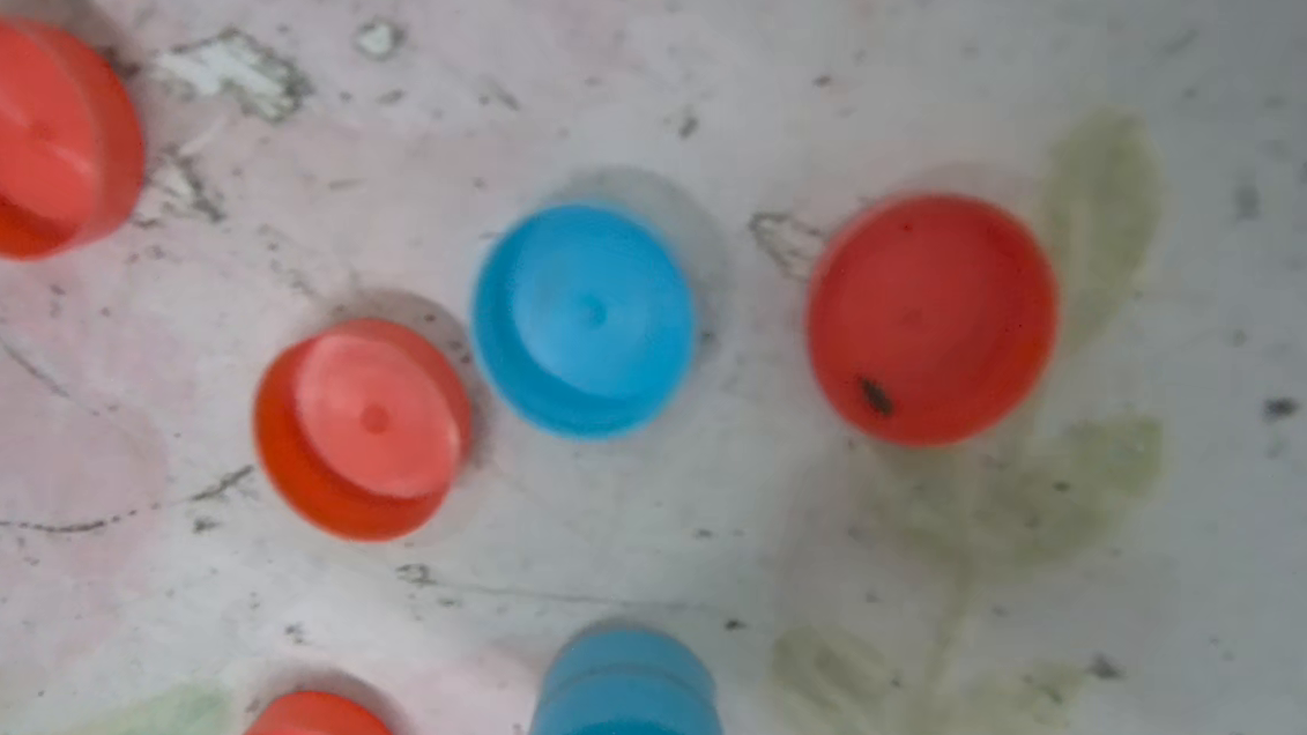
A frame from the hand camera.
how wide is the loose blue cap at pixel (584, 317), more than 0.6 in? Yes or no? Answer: yes
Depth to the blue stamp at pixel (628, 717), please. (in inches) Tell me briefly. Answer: I'd estimate 3.7 in.
